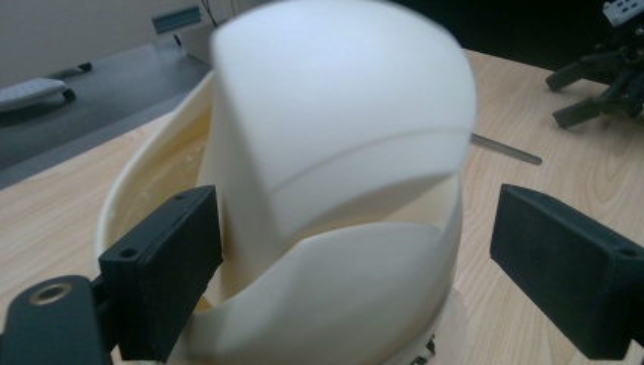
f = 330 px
<question>Please report the distance between the lens and the spot at pixel (59, 266). I need it in centimeters. Round it. Reply in plain English.</question>
<answer>The spot at pixel (59, 266) is at a depth of 27 centimeters.</answer>
<question>How far is the container at (327, 303) to the spot at pixel (59, 266), in centimeters? Round it. Reply in plain English.</question>
<answer>The container at (327, 303) and the spot at pixel (59, 266) are 29 centimeters apart.</answer>
<question>Tell me the distance from the camera to the container at (327, 303). I need it in centimeters. Round it. Reply in plain English.</question>
<answer>The container at (327, 303) is at a depth of 8 centimeters.</answer>
<question>Which is at a greater distance from the camera, the spot at pixel (78, 55) or the spot at pixel (520, 198)? Reply in plain English.</question>
<answer>Comparing the spot at pixel (78, 55) with the spot at pixel (520, 198), the object at greater depth is the spot at pixel (78, 55).</answer>
<question>distance from camera to the spot at pixel (187, 149), in centimeters? Round it. Reply in plain English.</question>
<answer>The spot at pixel (187, 149) lies at roughly 14 centimeters from the camera.</answer>
